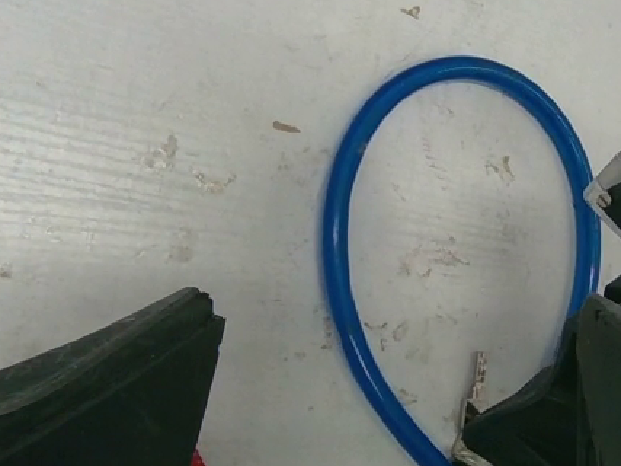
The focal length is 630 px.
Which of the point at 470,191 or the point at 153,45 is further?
the point at 470,191

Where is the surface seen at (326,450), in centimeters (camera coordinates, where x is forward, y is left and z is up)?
(29.4, -0.8, -10.1)

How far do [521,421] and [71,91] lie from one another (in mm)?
231

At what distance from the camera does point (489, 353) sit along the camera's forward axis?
0.329 meters

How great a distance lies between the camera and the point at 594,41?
1.180 ft

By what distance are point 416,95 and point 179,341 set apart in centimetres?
22.0

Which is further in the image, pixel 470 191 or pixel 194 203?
pixel 470 191

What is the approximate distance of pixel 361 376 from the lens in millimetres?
287

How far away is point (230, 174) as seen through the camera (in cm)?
28.0

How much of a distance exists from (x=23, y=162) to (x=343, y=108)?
0.440 ft

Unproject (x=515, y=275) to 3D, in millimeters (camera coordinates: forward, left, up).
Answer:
(336, -114, -24)

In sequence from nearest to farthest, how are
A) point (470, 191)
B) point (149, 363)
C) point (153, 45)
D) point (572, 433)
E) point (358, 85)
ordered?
point (149, 363)
point (572, 433)
point (153, 45)
point (358, 85)
point (470, 191)

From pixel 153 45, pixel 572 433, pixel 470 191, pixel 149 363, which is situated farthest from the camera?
pixel 470 191

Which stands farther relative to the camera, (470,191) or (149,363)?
(470,191)

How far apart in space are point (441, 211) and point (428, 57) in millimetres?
79

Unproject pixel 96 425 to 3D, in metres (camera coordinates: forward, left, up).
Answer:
(0.101, 0.032, -0.029)

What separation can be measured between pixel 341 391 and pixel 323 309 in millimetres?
40

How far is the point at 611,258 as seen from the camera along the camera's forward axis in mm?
363

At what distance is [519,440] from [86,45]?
0.247m

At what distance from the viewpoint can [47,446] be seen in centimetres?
8.9

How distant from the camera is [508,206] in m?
0.335

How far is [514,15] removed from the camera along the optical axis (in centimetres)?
33.8

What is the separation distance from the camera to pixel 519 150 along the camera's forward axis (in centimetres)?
33.8
